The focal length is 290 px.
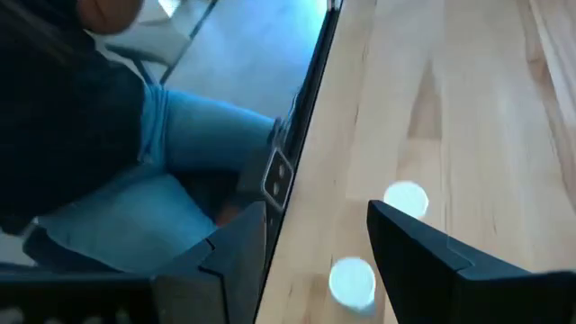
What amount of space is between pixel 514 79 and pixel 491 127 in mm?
65

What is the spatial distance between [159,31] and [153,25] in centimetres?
2.0

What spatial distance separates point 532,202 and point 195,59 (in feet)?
7.35

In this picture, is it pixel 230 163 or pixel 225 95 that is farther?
pixel 225 95

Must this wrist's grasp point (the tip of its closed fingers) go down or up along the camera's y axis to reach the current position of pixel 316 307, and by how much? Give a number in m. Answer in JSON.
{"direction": "down", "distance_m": 0.091}

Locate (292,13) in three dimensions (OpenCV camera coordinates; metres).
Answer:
(-0.011, -1.080, 2.117)

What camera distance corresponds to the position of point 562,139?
0.778 ft

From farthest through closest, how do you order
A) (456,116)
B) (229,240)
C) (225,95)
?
1. (225,95)
2. (456,116)
3. (229,240)

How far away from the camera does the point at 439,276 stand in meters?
0.06

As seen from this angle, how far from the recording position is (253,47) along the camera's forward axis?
6.536 ft

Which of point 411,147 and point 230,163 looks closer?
point 411,147

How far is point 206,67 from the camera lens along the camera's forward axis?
2.02 metres

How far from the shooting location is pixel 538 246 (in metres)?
0.20

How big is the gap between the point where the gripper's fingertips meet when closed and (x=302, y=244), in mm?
149

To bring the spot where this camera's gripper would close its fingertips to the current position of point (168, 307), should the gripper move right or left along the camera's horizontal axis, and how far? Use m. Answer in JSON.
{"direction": "left", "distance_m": 0.026}

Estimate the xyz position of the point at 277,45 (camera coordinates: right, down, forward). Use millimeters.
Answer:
(-105, -772, 1926)

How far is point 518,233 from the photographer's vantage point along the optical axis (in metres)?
0.21

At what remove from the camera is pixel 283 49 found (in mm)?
1879

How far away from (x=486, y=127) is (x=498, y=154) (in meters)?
0.03

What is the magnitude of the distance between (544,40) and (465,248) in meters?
0.35

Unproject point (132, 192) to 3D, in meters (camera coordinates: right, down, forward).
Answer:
(-0.313, 0.059, 0.564)

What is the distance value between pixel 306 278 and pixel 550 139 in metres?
0.23

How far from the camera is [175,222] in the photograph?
1.818 ft

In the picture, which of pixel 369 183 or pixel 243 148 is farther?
pixel 243 148

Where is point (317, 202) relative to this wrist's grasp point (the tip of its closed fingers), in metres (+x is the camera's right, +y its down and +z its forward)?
(0.011, 0.018, 0.158)

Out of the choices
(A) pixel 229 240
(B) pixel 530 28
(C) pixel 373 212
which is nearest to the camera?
(A) pixel 229 240

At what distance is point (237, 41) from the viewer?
6.892ft
